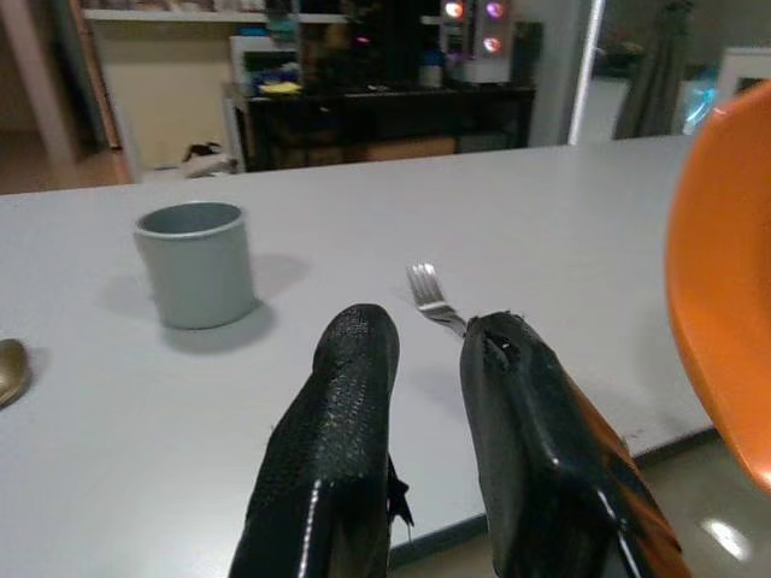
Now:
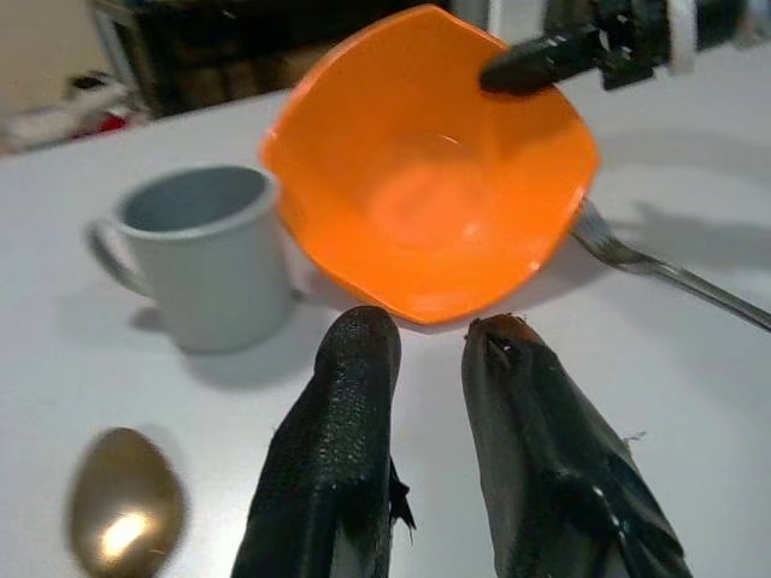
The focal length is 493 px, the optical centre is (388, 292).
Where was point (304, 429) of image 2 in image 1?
on the gripper
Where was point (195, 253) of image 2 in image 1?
[150, 249]
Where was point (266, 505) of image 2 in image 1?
on the gripper
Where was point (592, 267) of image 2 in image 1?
hidden
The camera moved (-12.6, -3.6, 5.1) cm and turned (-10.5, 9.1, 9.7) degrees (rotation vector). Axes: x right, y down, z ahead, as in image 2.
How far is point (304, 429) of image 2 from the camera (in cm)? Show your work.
Match in image 1: it moves with the camera, so can't triangulate
Estimated depth ≈ 6.4 cm
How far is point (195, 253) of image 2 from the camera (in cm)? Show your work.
Match in image 1: (150, 249)
Lens distortion: small
Corrected for the turn = (150, 249) rotated by (10.5, -9.1, -9.7) degrees = (23, 201)
Shift in x = 23 - 195 = -172 px
Pixels from centre = 23 - 388 = -365 px
Depth = (focal length · move right - pixels from centre · move ahead) / shift = (493 · (-12.6) - (-365) · 5.1) / (-172) = (-6211.8 - (-1861.5)) / (-172) = -4350.3 / (-172) = 25.3 cm
